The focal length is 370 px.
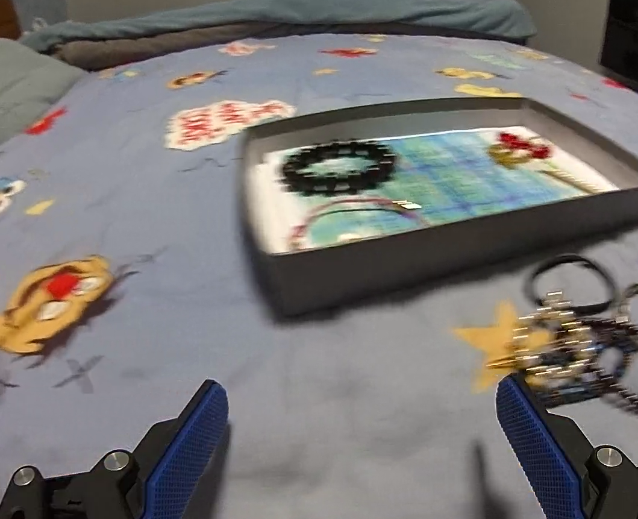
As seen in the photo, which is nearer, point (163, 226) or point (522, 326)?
point (522, 326)

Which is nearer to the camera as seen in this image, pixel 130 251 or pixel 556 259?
pixel 556 259

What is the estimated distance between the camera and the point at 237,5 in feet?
3.173

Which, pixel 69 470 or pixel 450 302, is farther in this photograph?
pixel 450 302

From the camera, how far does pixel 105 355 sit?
0.150 m

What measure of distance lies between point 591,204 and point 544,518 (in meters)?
0.172

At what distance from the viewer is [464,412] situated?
0.130 metres

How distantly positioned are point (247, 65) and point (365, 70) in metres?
0.252

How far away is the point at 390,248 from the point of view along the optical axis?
159mm

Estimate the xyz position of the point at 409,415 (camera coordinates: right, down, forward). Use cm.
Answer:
(3.4, 6.0, 13.0)

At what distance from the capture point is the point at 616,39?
3.550ft

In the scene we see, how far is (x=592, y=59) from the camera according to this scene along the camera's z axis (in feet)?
4.393

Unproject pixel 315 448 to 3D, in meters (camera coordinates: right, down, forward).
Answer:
(-0.003, 0.068, 0.122)

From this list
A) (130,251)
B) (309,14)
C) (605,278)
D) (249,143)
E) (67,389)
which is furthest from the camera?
(309,14)

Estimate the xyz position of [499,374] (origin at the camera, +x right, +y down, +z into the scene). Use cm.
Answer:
(7.7, 4.9, 14.0)

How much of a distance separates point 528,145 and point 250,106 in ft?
1.057

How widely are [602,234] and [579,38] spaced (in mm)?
2085

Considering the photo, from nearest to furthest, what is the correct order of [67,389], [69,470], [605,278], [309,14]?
[69,470], [67,389], [605,278], [309,14]

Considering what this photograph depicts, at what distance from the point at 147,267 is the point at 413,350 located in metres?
0.158

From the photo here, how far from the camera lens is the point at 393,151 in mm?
280

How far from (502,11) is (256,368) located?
4.766ft

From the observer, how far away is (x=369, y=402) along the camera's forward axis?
0.444ft

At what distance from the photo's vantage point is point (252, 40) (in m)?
0.948
